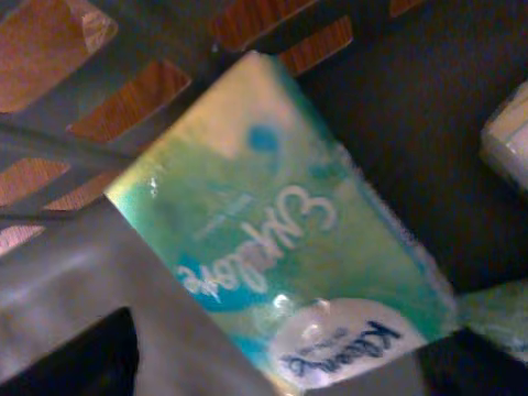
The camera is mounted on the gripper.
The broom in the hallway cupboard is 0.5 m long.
Let me know the depth of the dark basket near (25, 122).
2.7 inches.

Do the fingers need to come up or go down in the wrist cam's view to aim at the dark basket near (25, 122)?
Up.

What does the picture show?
A green and blue Kleenex packet lies in a dark slotted plastic basket, with parts of other items at the right edge.

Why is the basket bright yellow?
The basket isn't bright yellow; it's dark grey or black.

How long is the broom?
The broom is 0.5 m long.

What is the lateral distance, with direction, from the gripper tips to the dark basket near (25, 122)?
Left by 1.9 inches.

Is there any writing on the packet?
Yes, the packet has writing on it.

